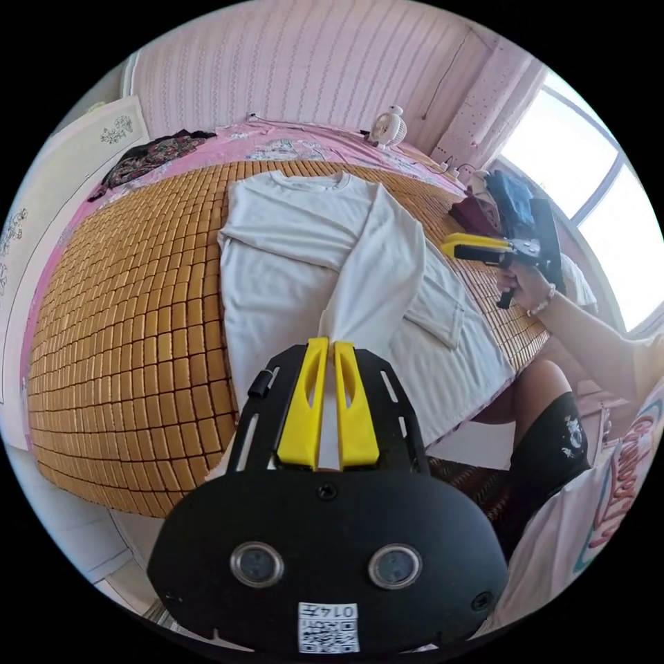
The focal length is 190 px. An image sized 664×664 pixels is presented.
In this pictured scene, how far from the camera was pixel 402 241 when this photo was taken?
433 millimetres

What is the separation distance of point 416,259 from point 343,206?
0.767 ft

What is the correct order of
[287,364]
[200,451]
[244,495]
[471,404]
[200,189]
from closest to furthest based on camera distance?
[244,495] → [287,364] → [200,451] → [471,404] → [200,189]

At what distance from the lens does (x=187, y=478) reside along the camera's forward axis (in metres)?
0.164

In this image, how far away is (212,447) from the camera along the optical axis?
0.625ft

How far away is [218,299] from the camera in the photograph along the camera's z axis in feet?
0.870

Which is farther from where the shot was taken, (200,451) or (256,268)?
(256,268)

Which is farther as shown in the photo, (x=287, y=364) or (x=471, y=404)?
(x=471, y=404)

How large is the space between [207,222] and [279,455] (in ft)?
1.539

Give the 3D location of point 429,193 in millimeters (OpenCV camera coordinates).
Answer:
(432, -655, 679)

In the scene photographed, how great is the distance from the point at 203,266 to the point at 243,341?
171mm

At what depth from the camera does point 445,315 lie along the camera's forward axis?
35.6 cm

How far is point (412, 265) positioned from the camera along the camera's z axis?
15.41 inches

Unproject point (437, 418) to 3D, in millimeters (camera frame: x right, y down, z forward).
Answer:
(165, 130, 271)

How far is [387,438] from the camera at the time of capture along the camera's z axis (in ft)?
0.216

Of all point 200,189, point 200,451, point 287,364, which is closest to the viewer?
point 287,364

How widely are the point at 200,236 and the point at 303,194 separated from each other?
0.284 m

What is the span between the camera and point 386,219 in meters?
0.466

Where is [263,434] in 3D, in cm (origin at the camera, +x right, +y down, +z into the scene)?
(-2.7, 3.6, 6.5)

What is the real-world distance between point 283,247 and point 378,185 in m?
0.471

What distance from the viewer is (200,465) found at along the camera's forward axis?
0.579ft

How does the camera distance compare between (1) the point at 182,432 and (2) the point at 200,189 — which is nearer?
(1) the point at 182,432

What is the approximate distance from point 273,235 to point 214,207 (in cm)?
20.5
